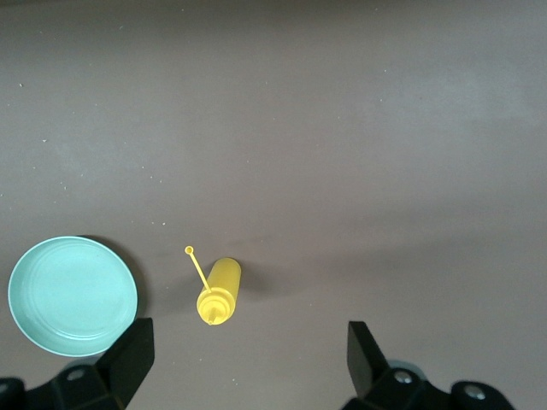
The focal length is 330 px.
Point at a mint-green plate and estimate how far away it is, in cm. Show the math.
Position in the image: (73, 289)
Opposite edges: (31, 339), (112, 251)
Apparent size = √((112 - 31)² + (339 - 251)²) = 120 px
Real size ≈ 19.3 cm
Depth = focal length · real size / apparent size = 330 · 19.3 / 120 = 53.1 cm
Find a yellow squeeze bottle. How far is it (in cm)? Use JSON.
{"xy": [217, 299], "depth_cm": 40.3}
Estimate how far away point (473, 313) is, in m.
0.572
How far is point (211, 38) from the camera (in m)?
0.503
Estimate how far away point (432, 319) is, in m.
0.571
